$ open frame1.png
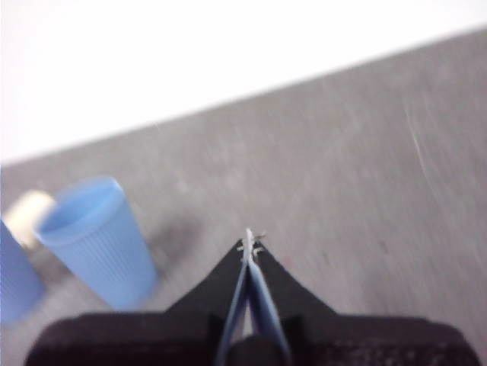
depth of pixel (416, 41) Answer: 26.9 in
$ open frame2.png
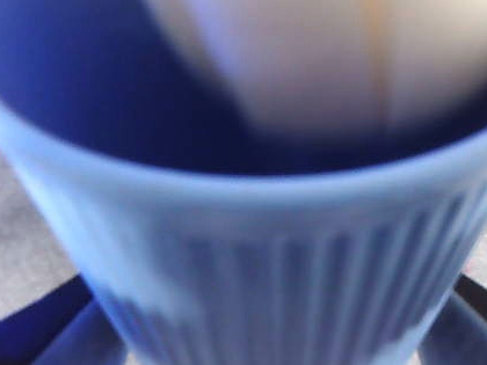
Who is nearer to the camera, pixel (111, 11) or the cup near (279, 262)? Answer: the cup near (279, 262)
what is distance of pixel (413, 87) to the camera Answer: 4.2 in
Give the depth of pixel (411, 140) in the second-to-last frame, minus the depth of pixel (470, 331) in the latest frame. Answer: 13.7 in
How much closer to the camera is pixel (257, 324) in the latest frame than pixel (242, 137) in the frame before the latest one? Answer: 21.2 in
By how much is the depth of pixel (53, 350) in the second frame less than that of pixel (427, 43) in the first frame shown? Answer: 24.7 in
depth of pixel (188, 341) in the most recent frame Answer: 2.8 in
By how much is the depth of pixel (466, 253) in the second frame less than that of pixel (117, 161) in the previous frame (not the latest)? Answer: 24.2 in
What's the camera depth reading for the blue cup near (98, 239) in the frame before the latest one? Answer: 11.8 in
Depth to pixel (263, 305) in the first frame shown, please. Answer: 3.3 in
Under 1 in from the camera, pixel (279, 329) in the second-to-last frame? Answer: no
